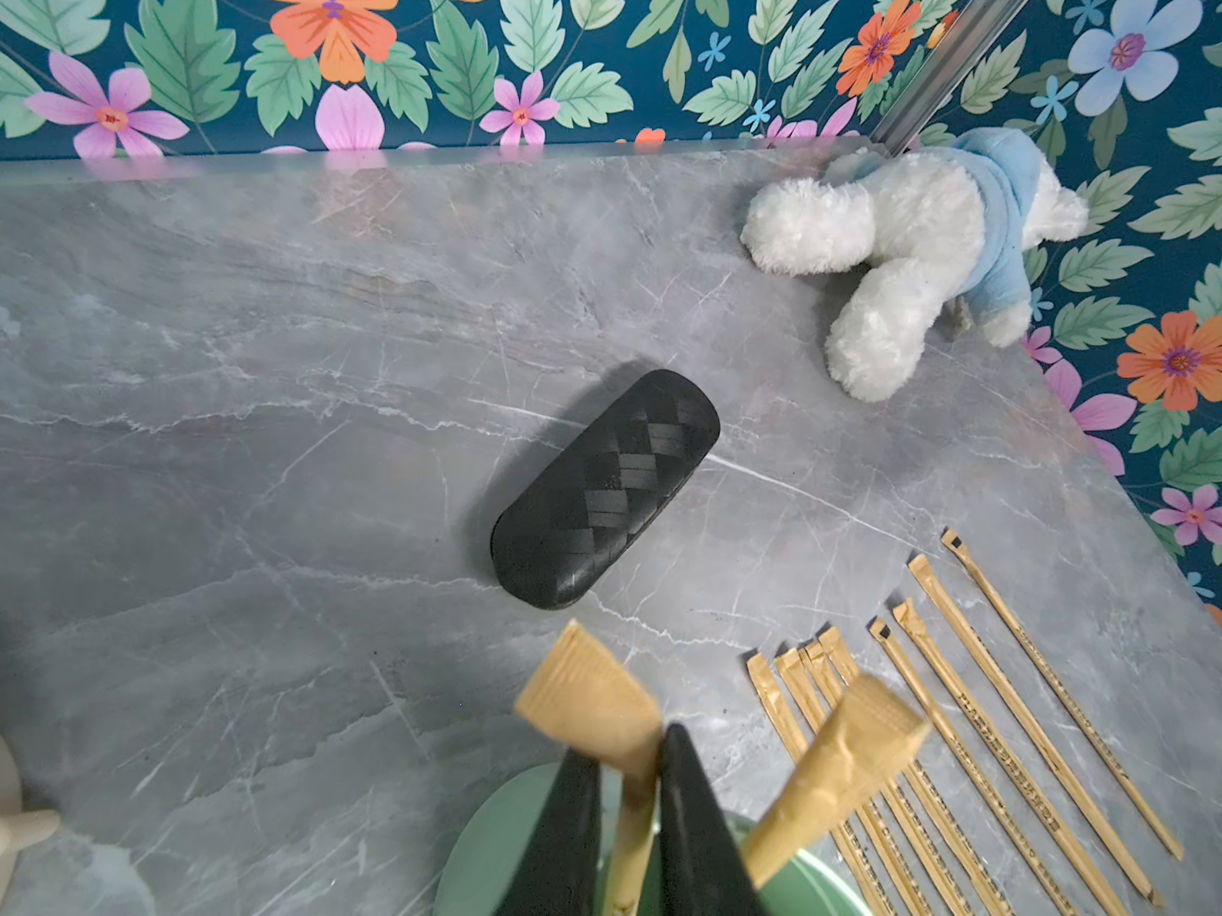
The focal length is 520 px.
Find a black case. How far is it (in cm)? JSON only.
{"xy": [567, 527], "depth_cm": 25.6}
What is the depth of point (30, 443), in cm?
22.6
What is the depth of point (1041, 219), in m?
0.45
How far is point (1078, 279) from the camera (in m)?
0.53
